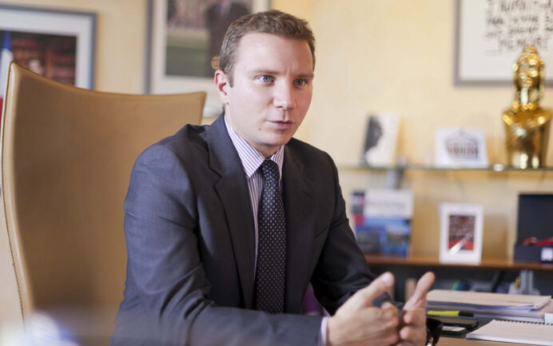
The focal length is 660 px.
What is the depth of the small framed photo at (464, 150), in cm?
304.3
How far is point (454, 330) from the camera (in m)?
1.283
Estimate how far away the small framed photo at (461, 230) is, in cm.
295.3
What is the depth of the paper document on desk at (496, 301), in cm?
157.0
